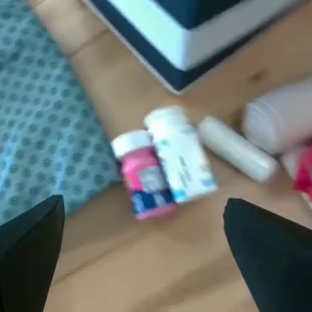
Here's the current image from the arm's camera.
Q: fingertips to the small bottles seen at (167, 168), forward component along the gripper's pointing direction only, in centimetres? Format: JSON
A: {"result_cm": 13.4}
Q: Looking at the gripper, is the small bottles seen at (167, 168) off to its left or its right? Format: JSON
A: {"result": "right"}
